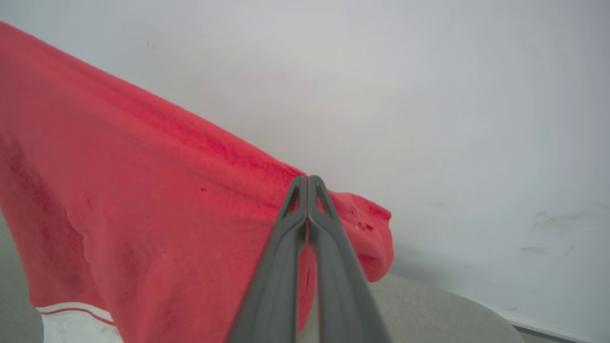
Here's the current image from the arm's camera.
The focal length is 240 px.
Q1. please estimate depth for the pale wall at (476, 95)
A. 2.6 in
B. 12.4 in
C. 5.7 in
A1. B

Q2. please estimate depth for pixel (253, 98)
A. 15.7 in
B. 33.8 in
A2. A

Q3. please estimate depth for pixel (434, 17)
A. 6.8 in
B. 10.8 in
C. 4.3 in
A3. B

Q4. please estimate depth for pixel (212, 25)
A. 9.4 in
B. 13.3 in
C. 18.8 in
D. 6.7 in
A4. B

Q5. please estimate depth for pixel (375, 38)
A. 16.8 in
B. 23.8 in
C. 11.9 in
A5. C

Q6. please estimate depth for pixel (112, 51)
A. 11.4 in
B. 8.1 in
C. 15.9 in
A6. C

